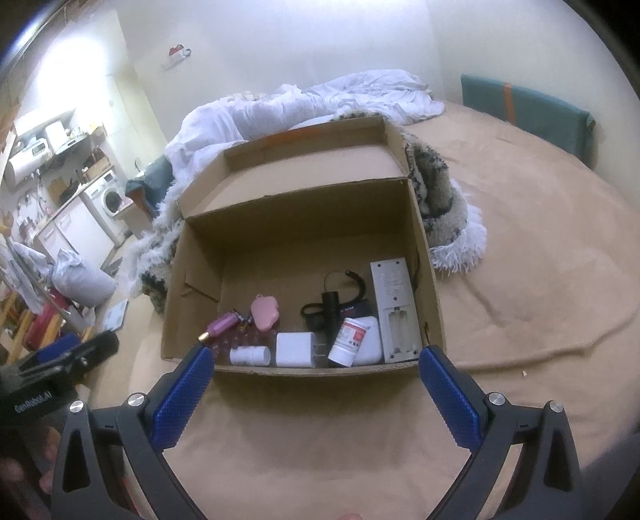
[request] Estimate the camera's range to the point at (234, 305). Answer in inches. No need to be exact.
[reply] 13 inches
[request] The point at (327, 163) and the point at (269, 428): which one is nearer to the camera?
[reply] The point at (269, 428)
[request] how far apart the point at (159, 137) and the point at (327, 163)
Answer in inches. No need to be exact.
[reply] 155 inches
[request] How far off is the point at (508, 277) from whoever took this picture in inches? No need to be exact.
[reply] 11 inches
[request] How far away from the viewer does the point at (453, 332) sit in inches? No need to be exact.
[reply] 10 inches
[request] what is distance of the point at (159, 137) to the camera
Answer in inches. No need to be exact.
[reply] 106 inches
